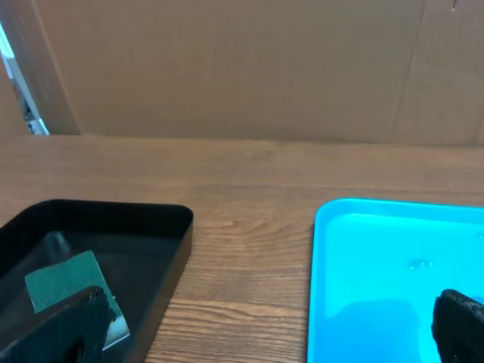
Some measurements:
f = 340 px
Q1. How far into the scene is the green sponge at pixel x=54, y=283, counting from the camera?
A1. 280 millimeters

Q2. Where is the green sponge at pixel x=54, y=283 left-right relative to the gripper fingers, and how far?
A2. left 183 millimeters

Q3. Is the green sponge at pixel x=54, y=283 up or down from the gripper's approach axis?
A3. down

